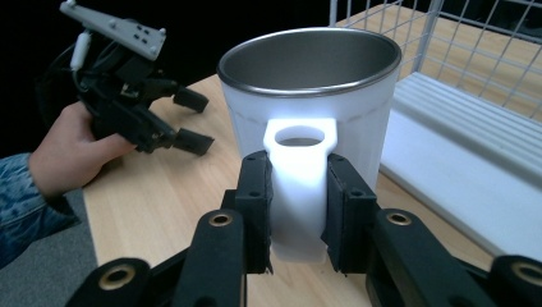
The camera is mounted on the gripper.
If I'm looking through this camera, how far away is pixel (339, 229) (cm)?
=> 7.7 cm
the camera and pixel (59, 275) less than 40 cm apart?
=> nope
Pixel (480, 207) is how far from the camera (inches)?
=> 8.7 in
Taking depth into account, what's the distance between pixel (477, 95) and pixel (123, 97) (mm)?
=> 385 mm
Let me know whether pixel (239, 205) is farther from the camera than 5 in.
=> nope
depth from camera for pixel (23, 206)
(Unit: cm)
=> 26.3 cm
